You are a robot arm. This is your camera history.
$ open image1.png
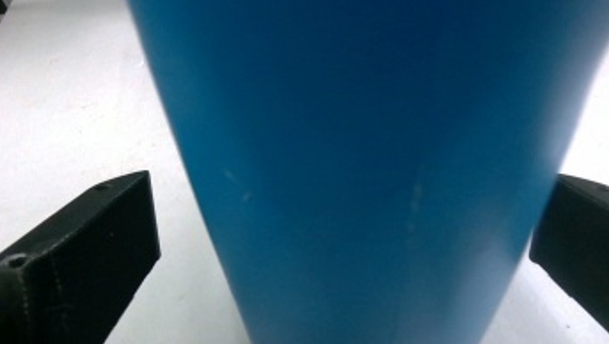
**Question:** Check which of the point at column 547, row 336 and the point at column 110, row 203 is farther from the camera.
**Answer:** the point at column 547, row 336

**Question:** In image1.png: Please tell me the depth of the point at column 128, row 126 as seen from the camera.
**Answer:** 9.4 inches

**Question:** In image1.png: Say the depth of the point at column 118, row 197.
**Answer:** 3.1 inches

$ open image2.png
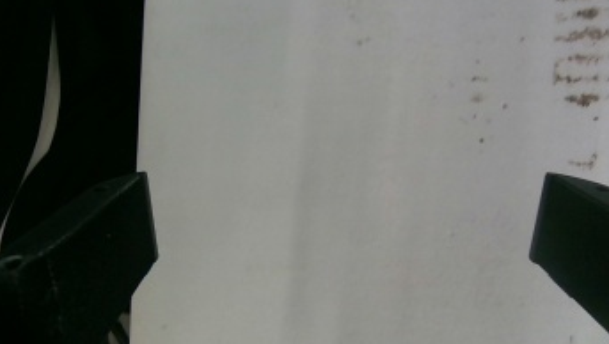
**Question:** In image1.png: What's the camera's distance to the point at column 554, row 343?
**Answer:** 5.5 inches

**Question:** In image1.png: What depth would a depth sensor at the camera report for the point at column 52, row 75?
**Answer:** 11.3 inches

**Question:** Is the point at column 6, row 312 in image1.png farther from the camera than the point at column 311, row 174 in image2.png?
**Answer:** no

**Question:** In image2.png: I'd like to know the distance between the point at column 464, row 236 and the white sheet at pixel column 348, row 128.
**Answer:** 3.3 inches

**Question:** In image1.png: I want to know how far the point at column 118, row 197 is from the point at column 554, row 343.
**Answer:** 6.0 inches

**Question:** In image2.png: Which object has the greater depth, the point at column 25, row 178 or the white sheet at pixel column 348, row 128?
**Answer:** the point at column 25, row 178

